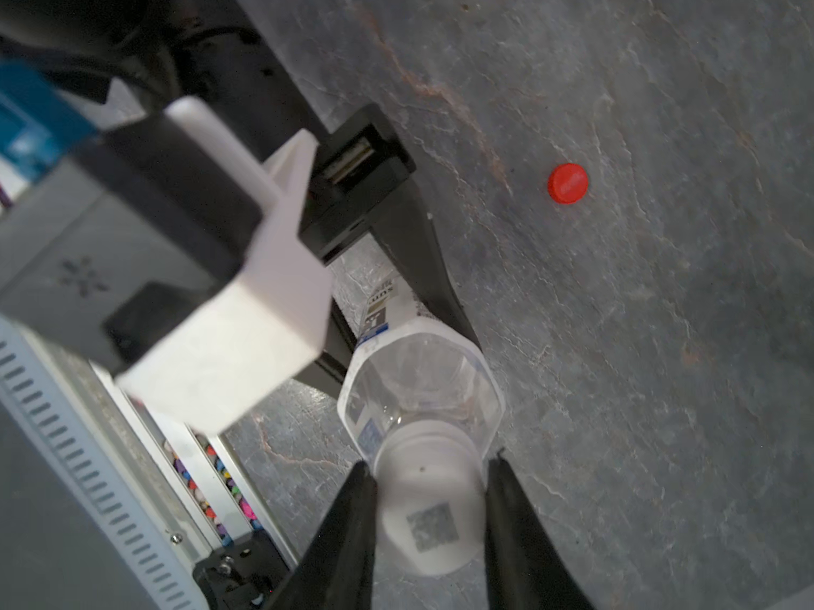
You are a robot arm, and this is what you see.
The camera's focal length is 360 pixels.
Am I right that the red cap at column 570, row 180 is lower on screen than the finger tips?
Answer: no
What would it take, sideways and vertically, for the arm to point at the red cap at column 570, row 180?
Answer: 11.1 centimetres right, then 2.7 centimetres up
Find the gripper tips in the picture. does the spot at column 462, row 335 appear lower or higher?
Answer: higher
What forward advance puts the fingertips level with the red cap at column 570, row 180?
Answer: 22.5 centimetres
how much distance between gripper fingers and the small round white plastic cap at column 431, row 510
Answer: 0.8 centimetres
